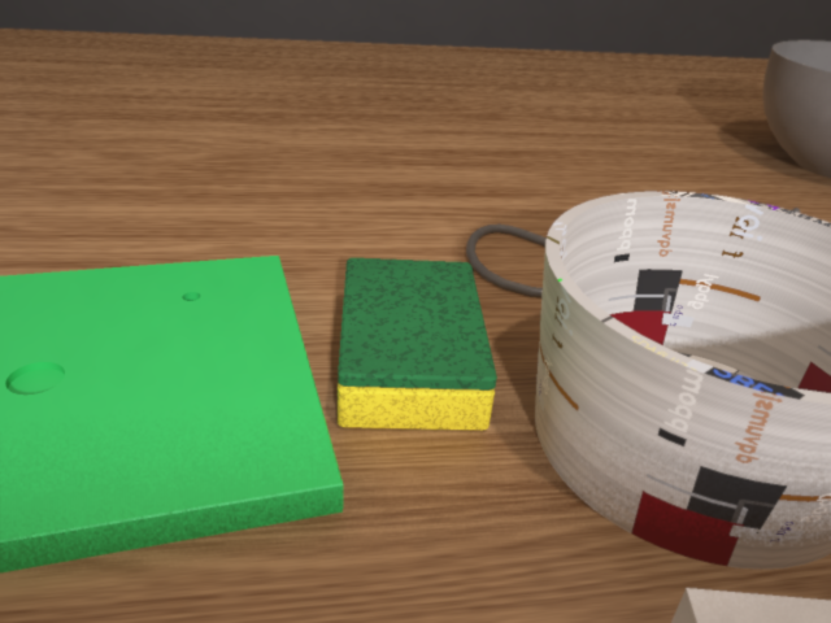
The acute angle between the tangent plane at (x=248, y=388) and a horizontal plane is 0 deg.
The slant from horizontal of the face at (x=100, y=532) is 89 deg.
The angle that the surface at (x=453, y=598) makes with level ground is 0 deg.
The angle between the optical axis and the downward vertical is 58 deg.
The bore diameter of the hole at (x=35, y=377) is 0.8 inches.
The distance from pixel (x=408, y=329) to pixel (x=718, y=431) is 4.7 inches.
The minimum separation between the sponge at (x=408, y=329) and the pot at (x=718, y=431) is 0.6 inches.
